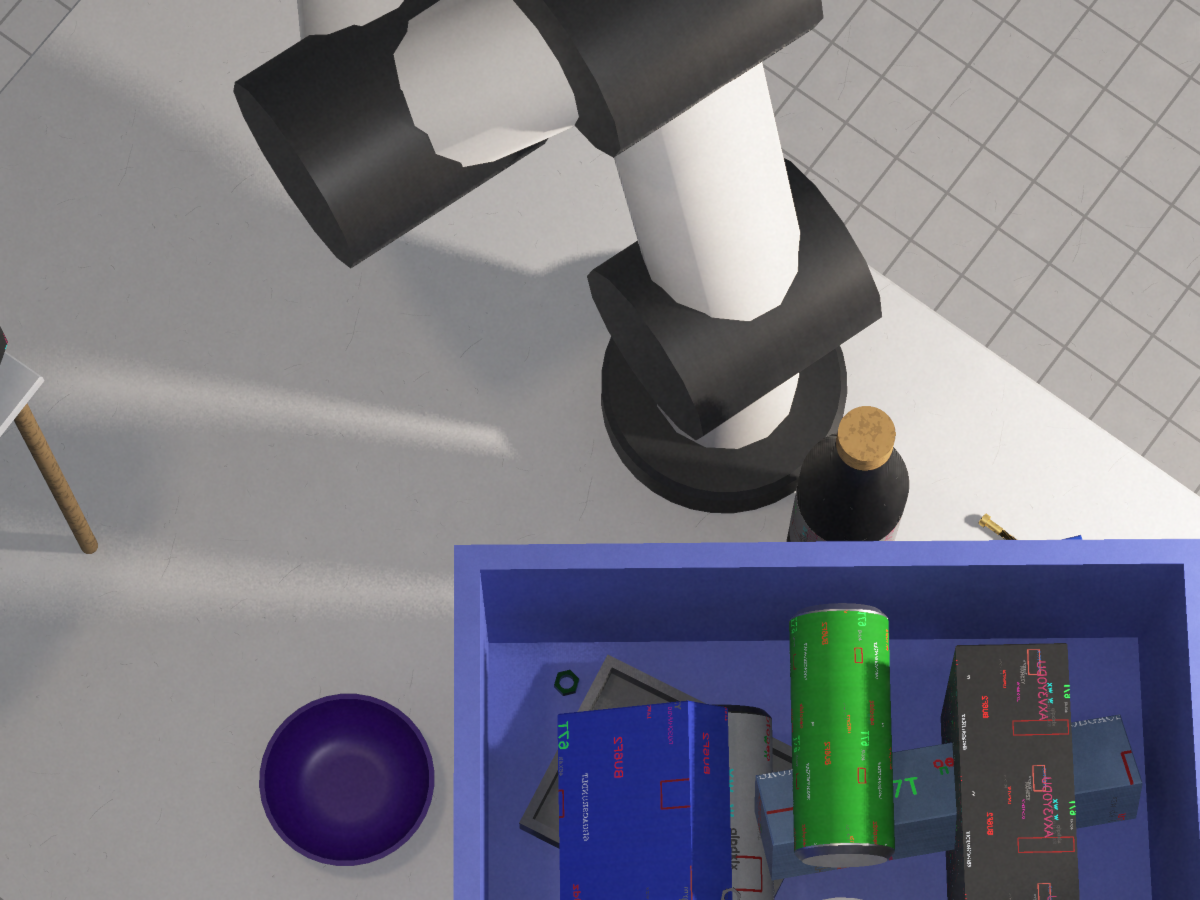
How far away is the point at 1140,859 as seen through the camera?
2.030 meters

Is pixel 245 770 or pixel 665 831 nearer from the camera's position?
pixel 665 831

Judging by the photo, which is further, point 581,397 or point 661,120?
point 581,397

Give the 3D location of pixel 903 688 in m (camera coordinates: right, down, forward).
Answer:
(0.173, 0.136, 2.058)

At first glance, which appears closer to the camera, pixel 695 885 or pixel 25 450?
pixel 695 885

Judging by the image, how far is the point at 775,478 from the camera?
206.0 cm

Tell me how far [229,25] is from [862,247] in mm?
885

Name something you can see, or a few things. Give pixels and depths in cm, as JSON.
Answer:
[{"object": "can", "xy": [841, 736], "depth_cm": 188.8}, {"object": "nut", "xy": [562, 676], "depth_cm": 205.4}]

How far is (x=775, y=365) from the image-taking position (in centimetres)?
190.0

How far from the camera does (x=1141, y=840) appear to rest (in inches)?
80.05

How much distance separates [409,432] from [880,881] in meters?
0.378

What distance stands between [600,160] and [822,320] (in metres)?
0.297

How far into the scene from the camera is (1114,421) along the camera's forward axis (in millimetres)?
2898

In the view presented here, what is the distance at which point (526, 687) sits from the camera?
2058mm

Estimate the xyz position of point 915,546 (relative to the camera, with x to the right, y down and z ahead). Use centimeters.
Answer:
(16.7, 5.1, 190.9)

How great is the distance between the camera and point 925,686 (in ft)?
6.753

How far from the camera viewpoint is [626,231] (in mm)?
2140

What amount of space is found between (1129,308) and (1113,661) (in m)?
0.905
